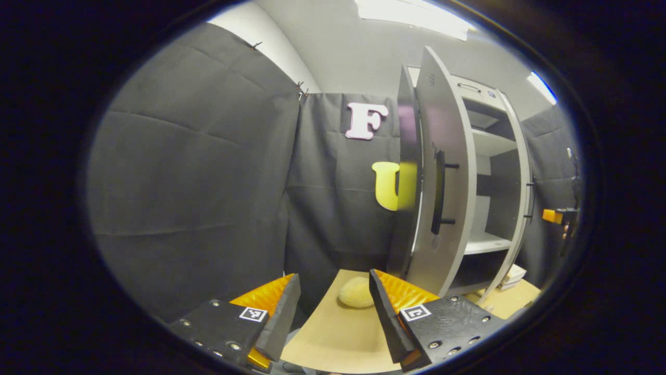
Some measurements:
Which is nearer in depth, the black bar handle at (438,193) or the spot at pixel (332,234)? The black bar handle at (438,193)
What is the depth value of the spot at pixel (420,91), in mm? 379 millimetres
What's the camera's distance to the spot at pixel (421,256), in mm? 348 millimetres
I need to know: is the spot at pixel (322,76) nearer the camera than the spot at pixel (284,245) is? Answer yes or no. No
